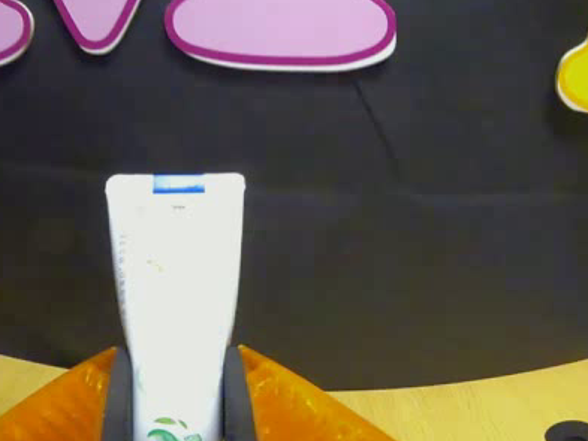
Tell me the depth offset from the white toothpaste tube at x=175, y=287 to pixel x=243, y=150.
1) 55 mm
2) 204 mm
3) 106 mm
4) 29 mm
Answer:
2
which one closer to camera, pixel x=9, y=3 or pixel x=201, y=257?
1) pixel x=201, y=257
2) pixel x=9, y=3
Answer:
1
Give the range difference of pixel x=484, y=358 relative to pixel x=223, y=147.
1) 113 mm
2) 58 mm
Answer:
1
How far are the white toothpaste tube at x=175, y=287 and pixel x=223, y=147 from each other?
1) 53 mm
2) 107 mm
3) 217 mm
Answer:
3
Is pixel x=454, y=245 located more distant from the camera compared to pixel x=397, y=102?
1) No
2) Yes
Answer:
2
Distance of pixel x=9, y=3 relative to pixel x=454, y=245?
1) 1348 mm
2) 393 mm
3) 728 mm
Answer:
2
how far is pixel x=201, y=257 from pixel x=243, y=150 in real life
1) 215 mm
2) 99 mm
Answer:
1
